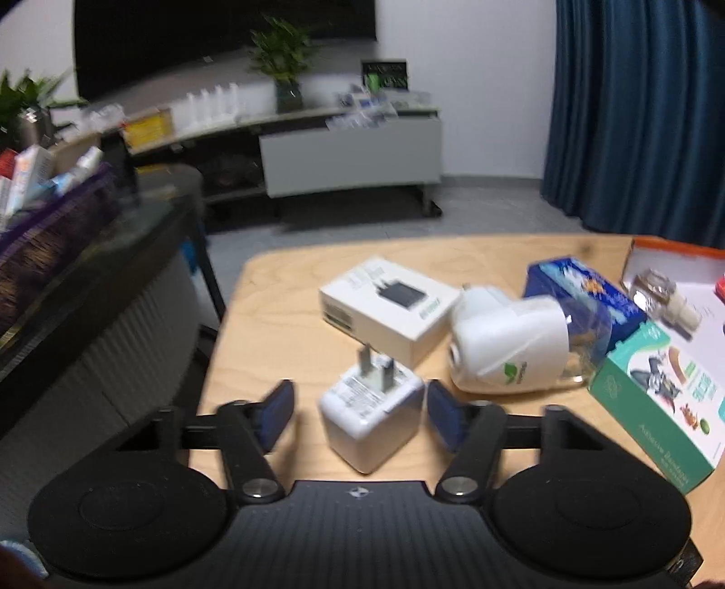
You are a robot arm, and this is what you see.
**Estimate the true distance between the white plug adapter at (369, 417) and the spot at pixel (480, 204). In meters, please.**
Roughly 1.514 meters

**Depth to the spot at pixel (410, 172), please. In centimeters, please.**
Roughly 107.8 centimeters

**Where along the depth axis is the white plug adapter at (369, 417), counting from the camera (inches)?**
Roughly 4.6 inches

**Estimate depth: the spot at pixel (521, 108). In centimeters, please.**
Roughly 132.8 centimeters

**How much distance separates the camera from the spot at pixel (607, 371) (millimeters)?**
Roughly 151 millimeters

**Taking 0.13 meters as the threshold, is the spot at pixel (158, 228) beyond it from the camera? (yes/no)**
Yes

